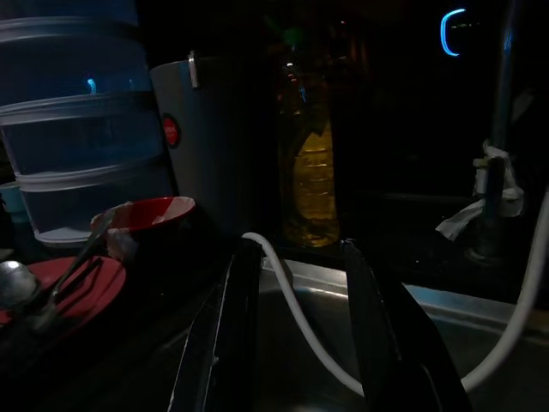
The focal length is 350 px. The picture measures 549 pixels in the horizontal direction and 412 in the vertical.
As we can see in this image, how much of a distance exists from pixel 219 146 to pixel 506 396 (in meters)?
0.421

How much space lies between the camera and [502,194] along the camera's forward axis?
1.009 feet

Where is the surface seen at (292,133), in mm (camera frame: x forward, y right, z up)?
(460, 24, 87)

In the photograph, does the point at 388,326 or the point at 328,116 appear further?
the point at 328,116

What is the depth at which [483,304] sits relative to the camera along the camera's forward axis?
13.21 inches

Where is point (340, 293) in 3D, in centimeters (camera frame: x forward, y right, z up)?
(40.5, 7.7, -11.2)

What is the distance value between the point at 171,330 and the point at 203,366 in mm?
341

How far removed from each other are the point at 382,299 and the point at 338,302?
34.1 centimetres

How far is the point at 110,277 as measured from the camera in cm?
38.3

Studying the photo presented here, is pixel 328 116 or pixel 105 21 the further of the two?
pixel 105 21

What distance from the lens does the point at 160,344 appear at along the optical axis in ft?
1.174

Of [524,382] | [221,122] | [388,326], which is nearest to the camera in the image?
[388,326]

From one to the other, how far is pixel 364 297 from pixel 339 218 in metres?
0.391

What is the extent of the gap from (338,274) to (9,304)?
14.02 inches

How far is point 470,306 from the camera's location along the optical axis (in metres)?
0.341

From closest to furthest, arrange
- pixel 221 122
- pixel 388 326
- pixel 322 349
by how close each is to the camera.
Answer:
pixel 388 326 < pixel 322 349 < pixel 221 122

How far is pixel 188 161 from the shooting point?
491 mm

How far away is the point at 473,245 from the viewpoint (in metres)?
0.385

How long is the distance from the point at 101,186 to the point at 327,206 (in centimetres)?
36.7

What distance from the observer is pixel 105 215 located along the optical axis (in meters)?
0.423

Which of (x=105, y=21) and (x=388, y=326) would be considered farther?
(x=105, y=21)

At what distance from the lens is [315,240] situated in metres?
0.469

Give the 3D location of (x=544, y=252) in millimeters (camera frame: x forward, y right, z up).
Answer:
(291, 229, -47)
